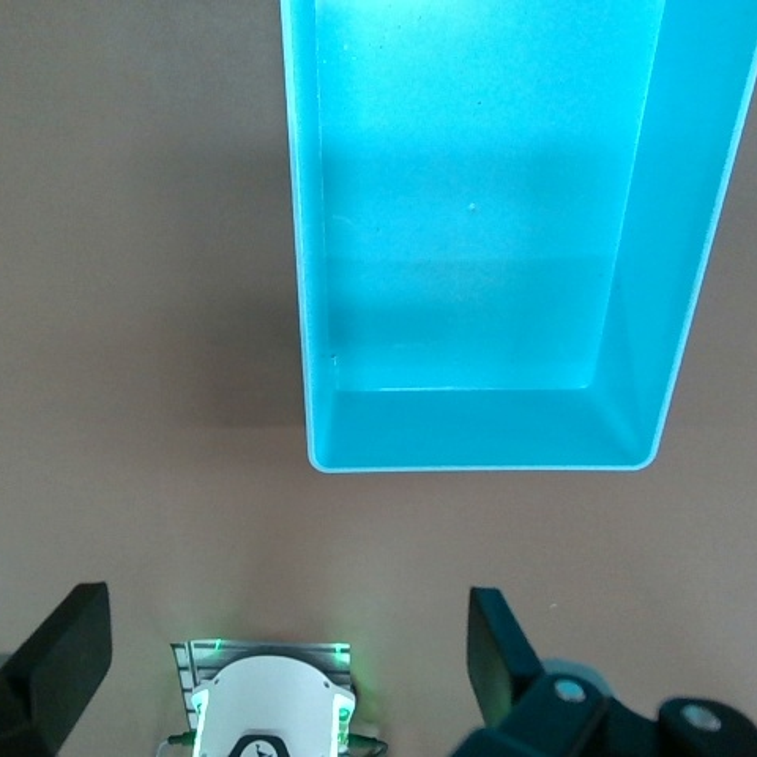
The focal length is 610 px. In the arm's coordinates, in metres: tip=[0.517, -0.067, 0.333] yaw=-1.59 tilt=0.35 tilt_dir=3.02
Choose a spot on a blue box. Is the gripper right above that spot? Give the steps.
Blue box: pixel (511, 164)
Spot straight below the gripper: (330, 263)
Gap right in the picture: about 0.128 m
Gap up in the picture: about 0.072 m
Picture right, in the arm's axes = (cos(yaw), sin(yaw)) = (cos(-1.59), sin(-1.59)) = (-0.019, -1.000)
Picture up, in the arm's axes = (-sin(yaw), cos(yaw)) = (1.000, -0.019)
Move = gap right * picture right + gap up * picture up = 0.128 * (-0.019, -1.000) + 0.072 * (1.000, -0.019) = (0.070, -0.129) m
New position = tip + move = (0.517, -0.067) + (0.070, -0.129) = (0.587, -0.196) m
Distance to move = sqrt(0.070^2 + (-0.129)^2) = 0.147 m
Lined up (within 0.02 m)? 0.147 >= 0.02, so no
